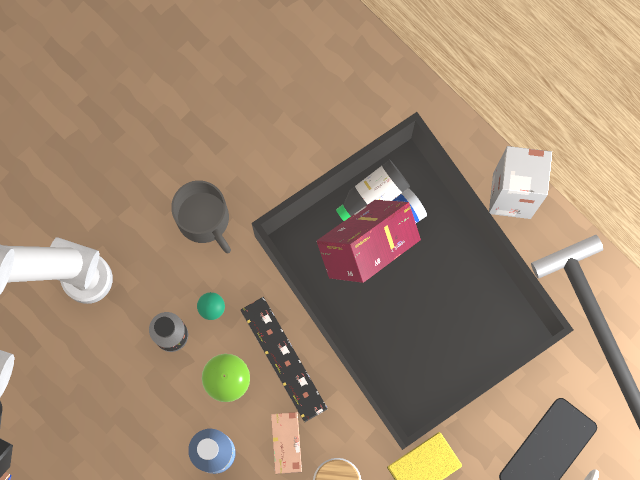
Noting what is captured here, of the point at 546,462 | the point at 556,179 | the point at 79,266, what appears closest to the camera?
the point at 79,266

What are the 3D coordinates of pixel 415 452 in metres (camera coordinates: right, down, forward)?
(0.143, 0.319, 2.386)

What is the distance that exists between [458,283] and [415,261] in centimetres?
7.5

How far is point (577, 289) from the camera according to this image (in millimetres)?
2436

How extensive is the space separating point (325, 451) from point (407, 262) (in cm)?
31.7

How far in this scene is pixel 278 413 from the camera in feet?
7.963

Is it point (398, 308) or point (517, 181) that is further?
point (398, 308)

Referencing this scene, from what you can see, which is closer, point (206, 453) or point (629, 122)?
point (206, 453)

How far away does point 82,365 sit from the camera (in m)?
2.440

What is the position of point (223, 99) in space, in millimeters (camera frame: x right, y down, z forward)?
(-153, -222, 2510)

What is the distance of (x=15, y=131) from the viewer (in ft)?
8.210

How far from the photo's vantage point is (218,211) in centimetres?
247.6

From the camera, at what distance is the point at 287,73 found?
2.517 meters

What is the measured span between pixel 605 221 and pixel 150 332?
3.932 feet

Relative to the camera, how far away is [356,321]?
8.030ft

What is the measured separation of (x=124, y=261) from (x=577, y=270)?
0.700 m

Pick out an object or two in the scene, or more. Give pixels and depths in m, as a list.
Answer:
- bottle (211, 451): 2.263 m
- box (520, 182): 2.289 m

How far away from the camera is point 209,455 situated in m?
2.262
